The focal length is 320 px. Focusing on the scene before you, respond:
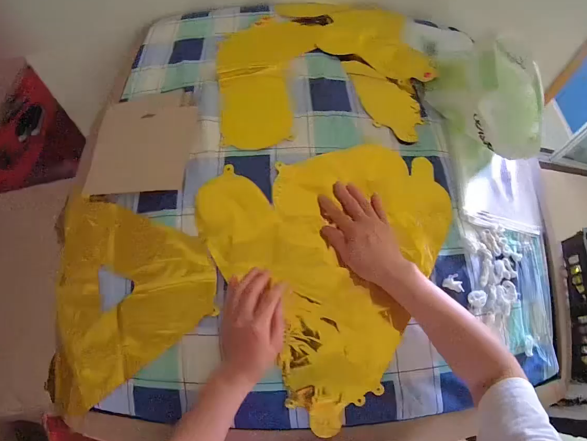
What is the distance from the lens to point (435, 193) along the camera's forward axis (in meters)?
0.49

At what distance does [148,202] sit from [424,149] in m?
0.47

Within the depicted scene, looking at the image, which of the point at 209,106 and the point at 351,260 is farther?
the point at 209,106

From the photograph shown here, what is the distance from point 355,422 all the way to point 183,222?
1.235 feet

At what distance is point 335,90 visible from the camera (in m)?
0.57

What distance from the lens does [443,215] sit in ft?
1.56

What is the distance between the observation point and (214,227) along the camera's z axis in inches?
18.07

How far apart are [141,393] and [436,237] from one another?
1.623ft

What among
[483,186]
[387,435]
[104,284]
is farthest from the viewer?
[483,186]

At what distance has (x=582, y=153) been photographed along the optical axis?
64.94 inches

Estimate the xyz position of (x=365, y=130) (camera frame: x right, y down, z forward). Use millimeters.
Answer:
(123, -157, 529)

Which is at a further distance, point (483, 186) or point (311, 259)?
point (483, 186)

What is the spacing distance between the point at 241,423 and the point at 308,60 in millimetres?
649

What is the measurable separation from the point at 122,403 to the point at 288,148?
46.9cm

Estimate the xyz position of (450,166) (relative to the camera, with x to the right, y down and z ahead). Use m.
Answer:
(0.273, -0.100, 0.510)

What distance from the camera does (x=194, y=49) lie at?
2.018 feet

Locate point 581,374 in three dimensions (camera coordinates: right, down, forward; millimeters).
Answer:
(629, 307, 417)

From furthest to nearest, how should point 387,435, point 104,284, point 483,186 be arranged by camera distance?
1. point 483,186
2. point 104,284
3. point 387,435

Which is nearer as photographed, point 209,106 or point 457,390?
point 457,390

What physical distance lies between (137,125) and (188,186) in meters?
0.18

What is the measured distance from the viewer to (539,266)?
1.527ft

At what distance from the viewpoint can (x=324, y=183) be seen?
1.618 ft

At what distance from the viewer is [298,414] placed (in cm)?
36.3
